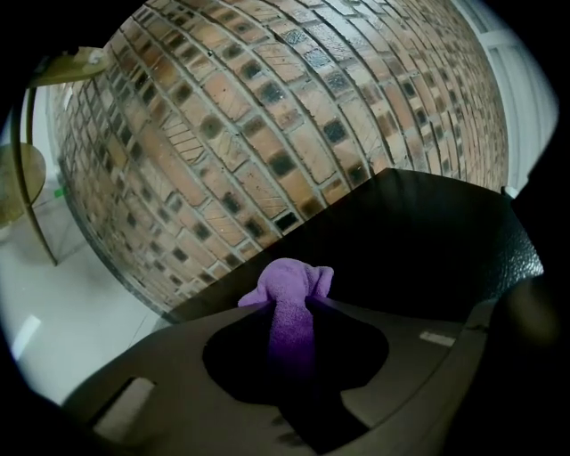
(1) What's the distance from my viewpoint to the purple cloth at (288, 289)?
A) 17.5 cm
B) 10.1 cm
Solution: B)
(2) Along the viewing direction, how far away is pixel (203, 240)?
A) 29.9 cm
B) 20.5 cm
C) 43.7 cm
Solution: A)
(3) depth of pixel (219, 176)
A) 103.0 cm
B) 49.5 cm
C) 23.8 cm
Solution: C)
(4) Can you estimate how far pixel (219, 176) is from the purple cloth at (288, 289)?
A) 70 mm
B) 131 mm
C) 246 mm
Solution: C)
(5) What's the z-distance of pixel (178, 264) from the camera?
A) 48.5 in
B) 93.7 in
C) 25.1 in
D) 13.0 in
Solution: D)
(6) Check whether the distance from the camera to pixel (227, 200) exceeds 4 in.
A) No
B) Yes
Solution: B)
